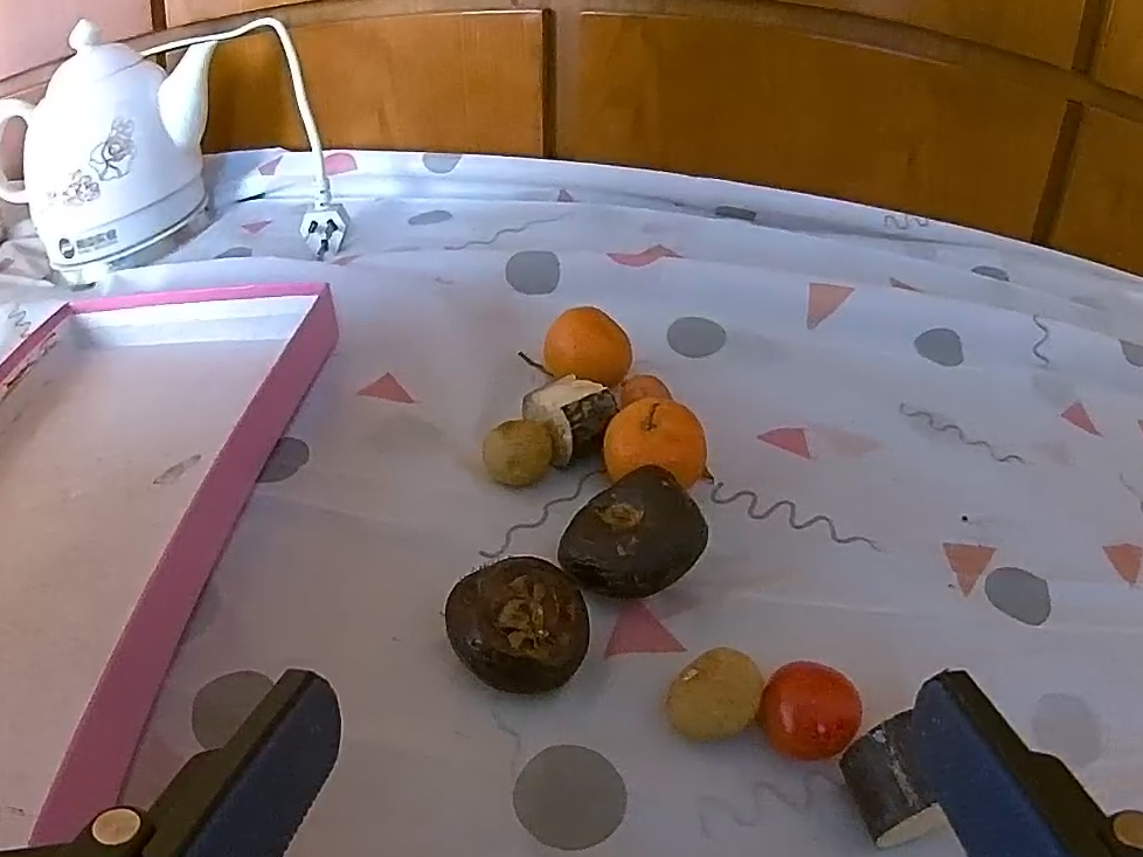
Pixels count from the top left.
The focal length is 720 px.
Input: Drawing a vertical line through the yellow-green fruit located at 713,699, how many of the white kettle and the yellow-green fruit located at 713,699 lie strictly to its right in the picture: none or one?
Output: none
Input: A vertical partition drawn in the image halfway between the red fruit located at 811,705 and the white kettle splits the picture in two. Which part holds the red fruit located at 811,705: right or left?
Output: right
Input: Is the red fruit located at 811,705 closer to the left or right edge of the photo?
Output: right
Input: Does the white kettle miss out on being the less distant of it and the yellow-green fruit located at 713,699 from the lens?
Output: yes
